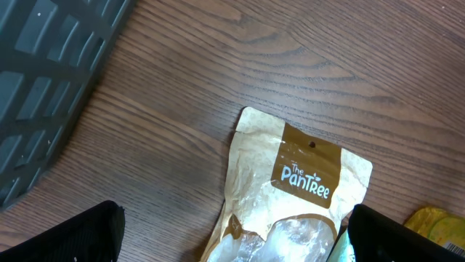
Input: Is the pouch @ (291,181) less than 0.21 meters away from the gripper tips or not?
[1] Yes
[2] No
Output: 1
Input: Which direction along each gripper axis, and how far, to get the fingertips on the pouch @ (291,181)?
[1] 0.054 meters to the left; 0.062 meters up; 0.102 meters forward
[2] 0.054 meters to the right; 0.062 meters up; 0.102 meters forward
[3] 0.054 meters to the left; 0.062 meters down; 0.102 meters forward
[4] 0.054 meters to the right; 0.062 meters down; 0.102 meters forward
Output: 4
